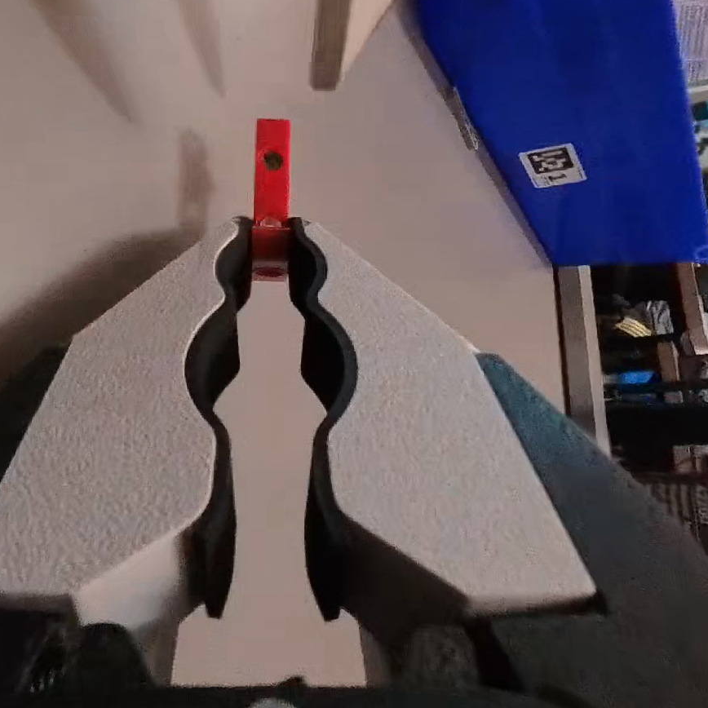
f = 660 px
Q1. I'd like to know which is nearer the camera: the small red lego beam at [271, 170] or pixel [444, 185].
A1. The small red lego beam at [271, 170].

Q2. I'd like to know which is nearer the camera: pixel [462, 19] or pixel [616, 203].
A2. Pixel [462, 19].

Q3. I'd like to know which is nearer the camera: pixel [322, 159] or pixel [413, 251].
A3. Pixel [322, 159].

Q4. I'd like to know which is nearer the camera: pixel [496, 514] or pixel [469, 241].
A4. Pixel [496, 514].

